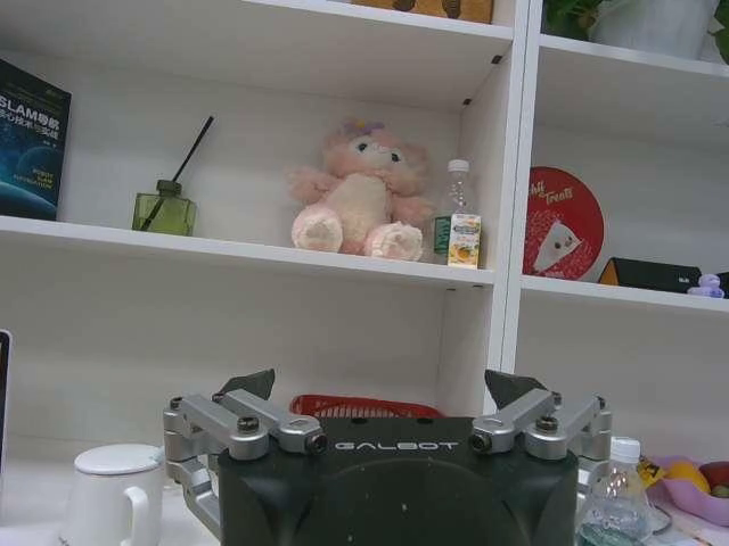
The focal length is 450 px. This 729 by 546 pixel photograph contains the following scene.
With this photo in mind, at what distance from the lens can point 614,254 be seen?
825mm

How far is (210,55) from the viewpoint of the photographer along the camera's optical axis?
0.694 metres

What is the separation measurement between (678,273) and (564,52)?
1.354 feet

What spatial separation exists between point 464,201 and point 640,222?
41.9 centimetres

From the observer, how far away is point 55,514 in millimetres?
490

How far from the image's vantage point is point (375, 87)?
74.7cm

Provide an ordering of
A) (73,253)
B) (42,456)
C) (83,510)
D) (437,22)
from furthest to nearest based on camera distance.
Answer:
(73,253) → (42,456) → (437,22) → (83,510)

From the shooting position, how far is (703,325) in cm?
83.4

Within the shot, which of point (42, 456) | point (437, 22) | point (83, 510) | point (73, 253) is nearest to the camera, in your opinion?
point (83, 510)

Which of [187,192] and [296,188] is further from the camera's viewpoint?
[187,192]

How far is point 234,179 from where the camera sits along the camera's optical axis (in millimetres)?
770

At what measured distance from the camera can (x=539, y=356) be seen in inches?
31.54

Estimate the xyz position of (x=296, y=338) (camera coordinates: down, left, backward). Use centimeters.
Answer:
(10.6, 11.1, -76.2)

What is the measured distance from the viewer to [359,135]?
0.725m

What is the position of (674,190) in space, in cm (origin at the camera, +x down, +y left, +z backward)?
(-16.4, -59.6, -84.4)

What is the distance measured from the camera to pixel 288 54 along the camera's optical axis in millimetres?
669

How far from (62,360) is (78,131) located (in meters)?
0.385

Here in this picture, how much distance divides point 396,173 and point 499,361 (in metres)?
0.330

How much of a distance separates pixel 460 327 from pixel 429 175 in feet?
0.920

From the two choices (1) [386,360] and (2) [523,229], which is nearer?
(2) [523,229]

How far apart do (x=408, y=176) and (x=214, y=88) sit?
0.377 m

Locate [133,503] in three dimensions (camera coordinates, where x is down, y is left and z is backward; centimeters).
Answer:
(20.4, 20.5, -39.7)
